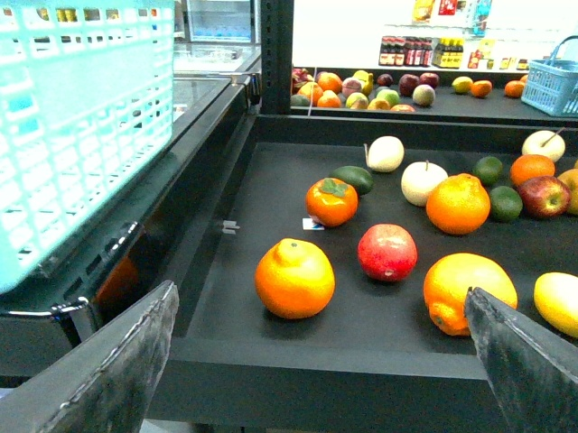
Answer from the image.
**Question:** What's the grasp width for the orange at x=295, y=278? Write 'none' for anything that's not in the picture.
**Answer:** 0.093 m.

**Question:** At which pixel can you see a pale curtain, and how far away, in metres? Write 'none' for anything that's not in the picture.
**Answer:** none

**Question:** If I'm looking through this camera, how far away is the teal basket at x=82, y=117? Write 'none' for anything that's not in the picture.
**Answer:** 0.274 m.

